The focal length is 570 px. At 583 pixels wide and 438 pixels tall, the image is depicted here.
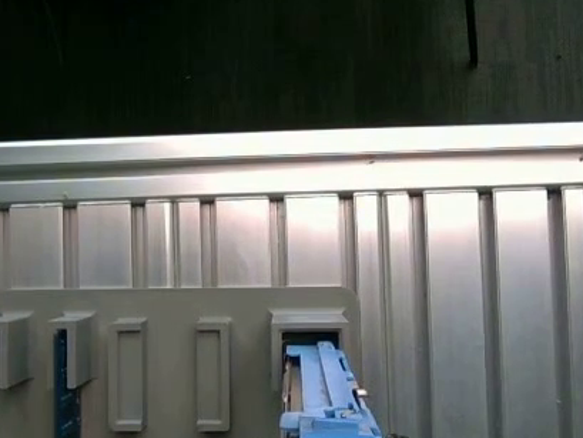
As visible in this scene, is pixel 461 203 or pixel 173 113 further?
pixel 173 113

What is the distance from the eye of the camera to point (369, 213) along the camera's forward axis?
32.2cm

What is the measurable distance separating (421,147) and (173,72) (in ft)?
3.04

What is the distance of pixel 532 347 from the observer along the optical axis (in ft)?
1.05

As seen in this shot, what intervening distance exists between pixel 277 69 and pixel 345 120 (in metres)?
0.17

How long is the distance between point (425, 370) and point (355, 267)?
0.07 metres

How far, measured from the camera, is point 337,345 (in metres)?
0.28

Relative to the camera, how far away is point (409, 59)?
114.6 cm

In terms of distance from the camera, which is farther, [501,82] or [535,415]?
[501,82]

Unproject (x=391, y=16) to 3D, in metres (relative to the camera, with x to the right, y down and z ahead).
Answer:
(0.203, -0.412, 1.151)

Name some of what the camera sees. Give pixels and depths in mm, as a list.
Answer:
- slot holder (310, 324): 282 mm

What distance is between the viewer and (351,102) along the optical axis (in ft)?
3.75

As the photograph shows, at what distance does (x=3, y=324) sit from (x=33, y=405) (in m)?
0.05

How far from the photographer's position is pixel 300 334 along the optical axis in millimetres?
288

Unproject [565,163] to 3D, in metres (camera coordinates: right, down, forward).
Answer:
(0.157, -0.032, 0.324)

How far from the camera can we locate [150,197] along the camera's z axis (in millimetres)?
319

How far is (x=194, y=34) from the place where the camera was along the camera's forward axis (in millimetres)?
1156
